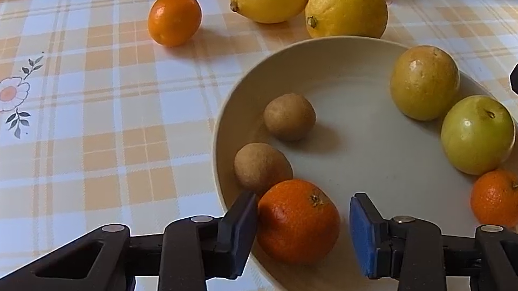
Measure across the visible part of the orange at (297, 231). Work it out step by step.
Physical size ≈ 3.4 cm
Opposite edges: (296, 264), (300, 179)
Size in the image = √((300 − 296)² + (264 − 179)²) = 85 px
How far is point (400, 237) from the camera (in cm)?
10.4
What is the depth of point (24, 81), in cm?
22.4
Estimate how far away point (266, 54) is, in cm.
28.6
